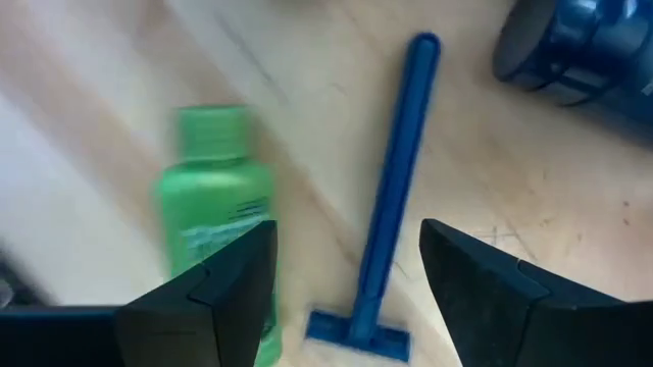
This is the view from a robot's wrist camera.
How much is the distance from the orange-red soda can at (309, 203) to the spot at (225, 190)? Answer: This photo doesn't show any orange-red soda can.
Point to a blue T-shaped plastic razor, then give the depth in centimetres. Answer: (388, 213), 11.2 centimetres
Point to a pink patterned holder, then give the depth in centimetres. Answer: There isn't a pink patterned holder in this view.
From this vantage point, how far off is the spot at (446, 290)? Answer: Approximately 9.8 centimetres.
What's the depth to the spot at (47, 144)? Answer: Approximately 13.2 centimetres.
